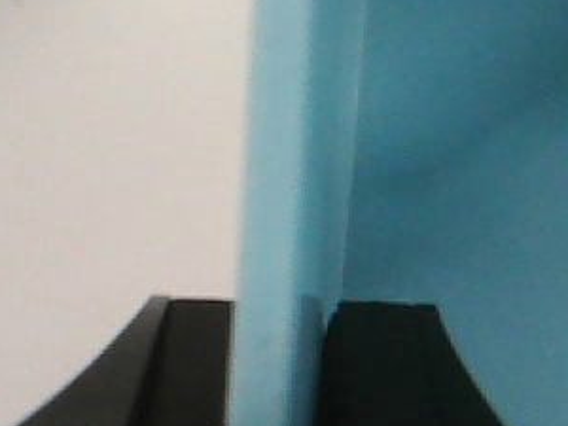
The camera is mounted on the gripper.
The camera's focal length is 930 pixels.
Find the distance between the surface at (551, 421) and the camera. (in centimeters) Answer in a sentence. The camera is 20.0 centimeters from the surface at (551, 421).
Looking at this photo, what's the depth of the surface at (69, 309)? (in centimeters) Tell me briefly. 29.4 centimeters.
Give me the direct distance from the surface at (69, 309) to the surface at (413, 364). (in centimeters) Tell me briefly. Close to 21.0 centimeters.
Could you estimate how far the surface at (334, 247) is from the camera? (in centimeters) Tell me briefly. 19.7 centimeters, roughly.
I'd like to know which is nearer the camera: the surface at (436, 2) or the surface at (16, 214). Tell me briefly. The surface at (436, 2).
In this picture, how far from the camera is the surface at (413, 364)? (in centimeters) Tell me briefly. Maybe 10.1 centimeters.
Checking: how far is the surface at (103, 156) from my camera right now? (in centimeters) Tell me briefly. Looks like 29.4 centimeters.
